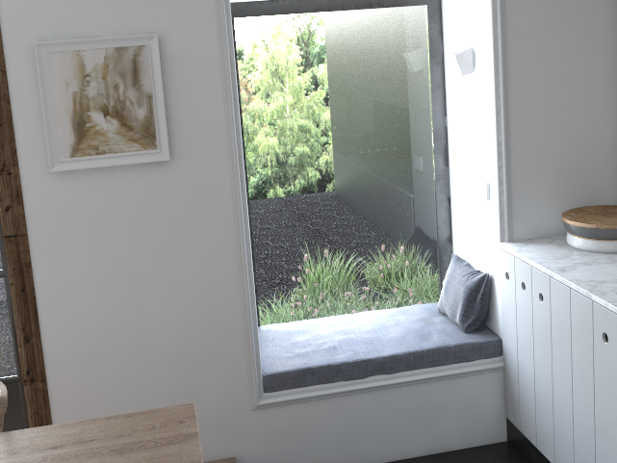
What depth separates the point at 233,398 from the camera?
3.47m

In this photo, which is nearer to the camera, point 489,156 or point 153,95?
point 153,95

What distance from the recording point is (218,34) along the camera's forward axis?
315 centimetres

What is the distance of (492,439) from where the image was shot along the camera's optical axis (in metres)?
3.74

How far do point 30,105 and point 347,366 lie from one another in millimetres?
1616

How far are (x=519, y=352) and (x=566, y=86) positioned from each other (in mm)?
1110

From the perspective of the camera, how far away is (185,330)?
3.37 m

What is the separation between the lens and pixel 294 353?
12.0 ft

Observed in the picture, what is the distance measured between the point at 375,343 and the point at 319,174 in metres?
0.82

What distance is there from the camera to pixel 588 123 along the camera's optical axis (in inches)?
138

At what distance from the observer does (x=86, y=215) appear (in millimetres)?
3202

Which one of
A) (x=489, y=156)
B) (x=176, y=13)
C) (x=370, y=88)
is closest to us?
(x=176, y=13)

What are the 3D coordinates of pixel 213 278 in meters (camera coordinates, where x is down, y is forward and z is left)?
(0.18, 3.35, 0.37)

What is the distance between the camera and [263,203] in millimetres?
3933

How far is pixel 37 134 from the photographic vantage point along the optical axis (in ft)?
10.2

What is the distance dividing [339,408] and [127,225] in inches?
45.5

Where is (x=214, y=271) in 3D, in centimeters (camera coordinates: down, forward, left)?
(16, 334, 37)

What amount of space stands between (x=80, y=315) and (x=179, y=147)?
740 mm

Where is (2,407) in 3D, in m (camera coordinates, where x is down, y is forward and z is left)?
(0.45, 2.22, 0.78)

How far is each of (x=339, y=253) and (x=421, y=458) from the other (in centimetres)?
100

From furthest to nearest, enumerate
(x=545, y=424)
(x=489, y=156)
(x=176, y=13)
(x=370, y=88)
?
(x=370, y=88), (x=489, y=156), (x=545, y=424), (x=176, y=13)

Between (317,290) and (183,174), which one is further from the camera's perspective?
(317,290)
